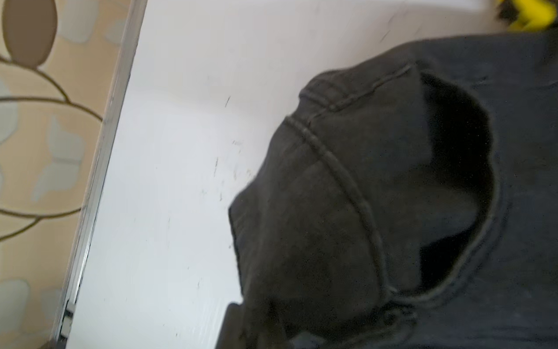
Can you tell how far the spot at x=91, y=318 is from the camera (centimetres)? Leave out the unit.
34.1
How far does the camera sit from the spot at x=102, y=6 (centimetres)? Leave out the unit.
36.9
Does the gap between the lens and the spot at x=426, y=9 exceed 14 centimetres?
Yes
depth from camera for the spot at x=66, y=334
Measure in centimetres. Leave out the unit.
37.0
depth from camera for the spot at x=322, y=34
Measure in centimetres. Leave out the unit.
29.1
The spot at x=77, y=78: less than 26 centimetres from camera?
No
